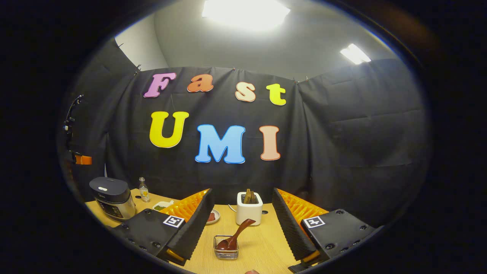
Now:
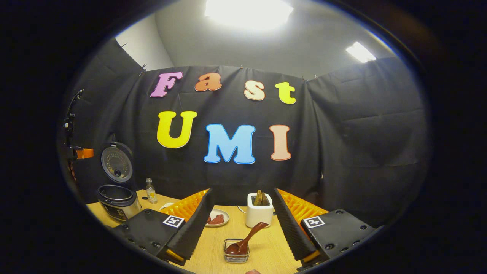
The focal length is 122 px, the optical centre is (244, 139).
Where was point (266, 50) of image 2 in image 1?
[260, 52]
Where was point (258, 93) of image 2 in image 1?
[249, 95]
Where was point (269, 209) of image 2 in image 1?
[257, 208]
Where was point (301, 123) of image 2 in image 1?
[291, 124]
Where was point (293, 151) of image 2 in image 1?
[282, 151]
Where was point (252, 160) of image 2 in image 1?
[242, 160]
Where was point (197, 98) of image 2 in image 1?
[189, 99]
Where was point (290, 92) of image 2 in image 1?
[281, 93]
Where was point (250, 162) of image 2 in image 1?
[240, 162]
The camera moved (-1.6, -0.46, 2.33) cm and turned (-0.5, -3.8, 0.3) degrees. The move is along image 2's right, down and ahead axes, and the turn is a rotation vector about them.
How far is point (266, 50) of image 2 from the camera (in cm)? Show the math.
Match in image 1: (260, 52)
Lens distortion: too large to triangulate
Depth ≈ 167.4 cm
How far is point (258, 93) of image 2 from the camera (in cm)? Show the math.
Match in image 1: (249, 95)
Lens distortion: too large to triangulate
Depth ≈ 100.6 cm
